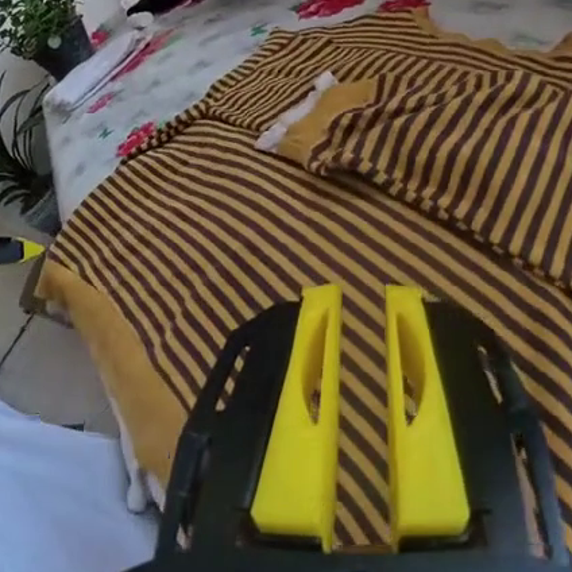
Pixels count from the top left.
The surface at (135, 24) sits 110.5 cm from the camera.
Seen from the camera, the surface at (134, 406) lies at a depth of 31.1 cm.
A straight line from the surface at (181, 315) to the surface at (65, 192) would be 50.1 cm long.
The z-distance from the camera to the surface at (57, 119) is 96.5 cm.
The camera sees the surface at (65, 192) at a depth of 65.1 cm.
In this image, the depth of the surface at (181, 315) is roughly 33.3 cm.
